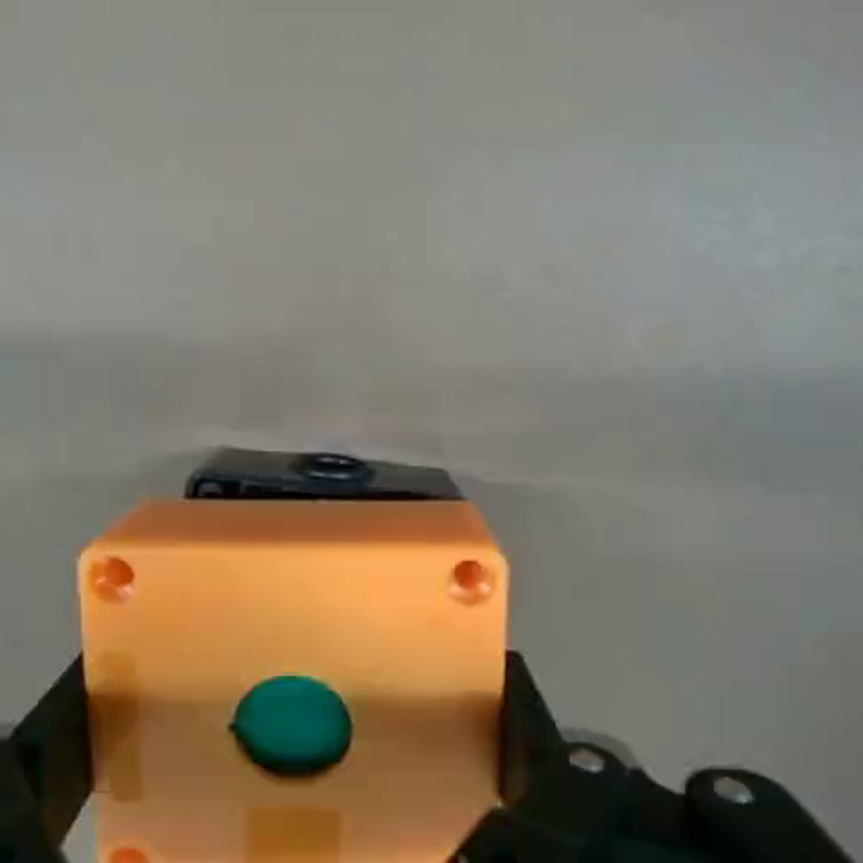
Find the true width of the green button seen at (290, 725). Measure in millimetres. 22
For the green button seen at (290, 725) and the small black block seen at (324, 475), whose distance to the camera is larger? small black block
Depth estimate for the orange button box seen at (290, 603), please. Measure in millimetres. 122
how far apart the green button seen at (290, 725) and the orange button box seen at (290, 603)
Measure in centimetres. 2.2
